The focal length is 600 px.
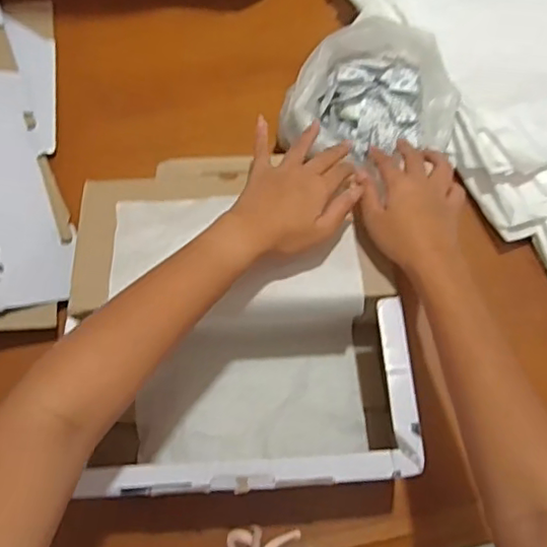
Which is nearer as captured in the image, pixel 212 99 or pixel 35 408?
pixel 35 408

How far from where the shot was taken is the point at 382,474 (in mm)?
464

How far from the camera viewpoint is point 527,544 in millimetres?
347

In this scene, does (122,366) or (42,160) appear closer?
(122,366)

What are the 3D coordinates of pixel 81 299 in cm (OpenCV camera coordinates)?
(-16.1, 2.2, 49.9)

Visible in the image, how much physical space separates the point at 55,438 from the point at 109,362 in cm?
5.6

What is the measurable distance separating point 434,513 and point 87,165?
49.7 centimetres

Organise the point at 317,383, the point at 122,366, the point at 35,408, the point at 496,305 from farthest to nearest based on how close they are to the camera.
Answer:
the point at 496,305
the point at 317,383
the point at 122,366
the point at 35,408

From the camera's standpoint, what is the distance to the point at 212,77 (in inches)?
28.14

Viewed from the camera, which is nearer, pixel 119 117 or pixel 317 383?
pixel 317 383

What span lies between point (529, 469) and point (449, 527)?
18.6cm

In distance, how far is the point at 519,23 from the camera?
2.226 feet

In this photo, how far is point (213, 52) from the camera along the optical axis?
72.8 cm

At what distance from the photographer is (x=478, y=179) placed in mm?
634

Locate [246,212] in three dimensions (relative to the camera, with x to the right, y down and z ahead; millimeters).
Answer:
(-21, -47, 465)

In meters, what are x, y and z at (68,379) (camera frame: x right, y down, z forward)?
(-0.121, 0.062, 0.350)

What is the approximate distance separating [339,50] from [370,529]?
455 mm

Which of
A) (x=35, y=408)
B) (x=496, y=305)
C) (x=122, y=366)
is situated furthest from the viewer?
(x=496, y=305)

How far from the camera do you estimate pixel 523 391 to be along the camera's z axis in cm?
40.8

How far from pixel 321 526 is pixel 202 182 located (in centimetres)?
33.8

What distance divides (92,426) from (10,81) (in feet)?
1.504

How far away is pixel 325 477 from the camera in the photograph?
46.3 centimetres

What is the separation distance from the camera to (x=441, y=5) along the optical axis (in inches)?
27.05
